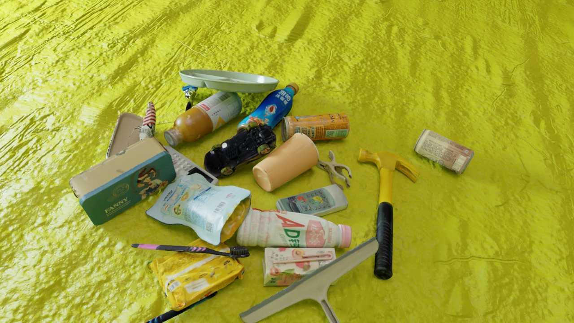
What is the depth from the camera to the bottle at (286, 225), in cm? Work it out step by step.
Opposite edges: (238, 227), (351, 233)
Actual size parallel to the image plane ≈ 19.7 cm
Apparent size = sqrt((351 - 238)^2 + (233 - 227)^2) = 113 px
Focal length ≈ 410 px
Distance from the camera = focal length * actual size / apparent size = 410 * 19.7 / 113 = 71.5 cm
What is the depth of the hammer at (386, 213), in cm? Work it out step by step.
Opposite edges: (369, 151), (387, 279)
Actual size parallel to the image plane ≈ 25.1 cm
Apparent size = sqrt((387 - 369)^2 + (279 - 151)^2) = 129 px
Distance from the camera = focal length * actual size / apparent size = 410 * 25.1 / 129 = 79.8 cm
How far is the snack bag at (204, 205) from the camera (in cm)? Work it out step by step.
Opposite edges: (164, 189), (241, 222)
Actual size parallel to the image plane ≈ 14.6 cm
Apparent size = sqrt((241 - 164)^2 + (222 - 189)^2) = 84 px
Distance from the camera = focal length * actual size / apparent size = 410 * 14.6 / 84 = 71.3 cm
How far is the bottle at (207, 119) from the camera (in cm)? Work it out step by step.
Opposite edges: (165, 139), (240, 97)
Actual size parallel to the image plane ≈ 18.5 cm
Apparent size = sqrt((240 - 165)^2 + (139 - 97)^2) = 86 px
Distance from the camera = focal length * actual size / apparent size = 410 * 18.5 / 86 = 88.2 cm
